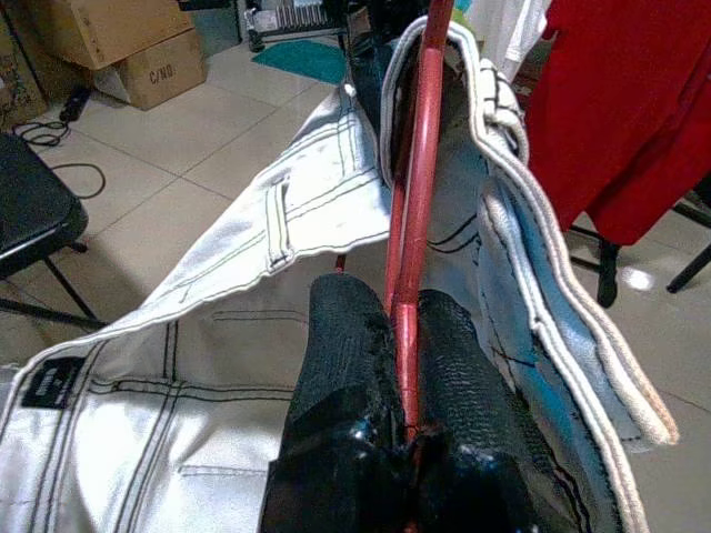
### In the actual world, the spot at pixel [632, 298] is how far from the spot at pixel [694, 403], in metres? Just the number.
0.253

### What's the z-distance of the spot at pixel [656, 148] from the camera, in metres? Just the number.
0.903

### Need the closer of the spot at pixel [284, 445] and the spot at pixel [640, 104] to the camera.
spot at pixel [284, 445]

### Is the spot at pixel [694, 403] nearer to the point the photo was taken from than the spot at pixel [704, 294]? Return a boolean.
True

